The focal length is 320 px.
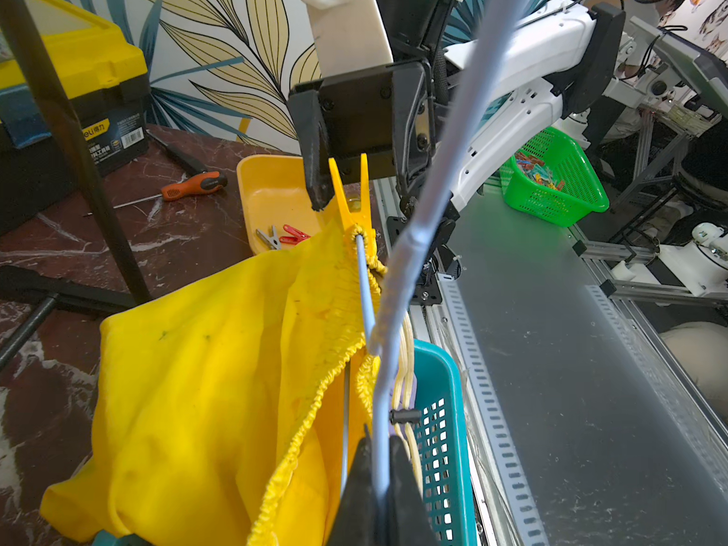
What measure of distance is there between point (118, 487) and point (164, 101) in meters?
0.69

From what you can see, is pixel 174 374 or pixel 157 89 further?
pixel 157 89

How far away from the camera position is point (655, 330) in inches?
26.93

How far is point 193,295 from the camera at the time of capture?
26.6cm

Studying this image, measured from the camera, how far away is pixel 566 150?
37.24 inches

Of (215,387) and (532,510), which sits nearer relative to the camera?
(215,387)

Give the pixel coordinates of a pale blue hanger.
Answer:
[423,221]

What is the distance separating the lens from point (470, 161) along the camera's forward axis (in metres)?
0.45

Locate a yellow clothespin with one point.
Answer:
(361, 216)

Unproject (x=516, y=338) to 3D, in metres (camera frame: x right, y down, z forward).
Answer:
(0.266, 0.107, 0.539)

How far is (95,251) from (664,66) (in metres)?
1.02

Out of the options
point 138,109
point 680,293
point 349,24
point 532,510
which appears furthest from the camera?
point 680,293

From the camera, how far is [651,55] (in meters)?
0.60

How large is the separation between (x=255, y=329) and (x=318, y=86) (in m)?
0.17

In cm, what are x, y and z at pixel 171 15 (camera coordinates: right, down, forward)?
(-32.6, -41.2, 55.2)

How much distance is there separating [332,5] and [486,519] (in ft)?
1.55

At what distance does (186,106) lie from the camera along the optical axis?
2.178 ft

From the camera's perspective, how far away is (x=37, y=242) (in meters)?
0.43

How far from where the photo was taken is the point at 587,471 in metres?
0.42
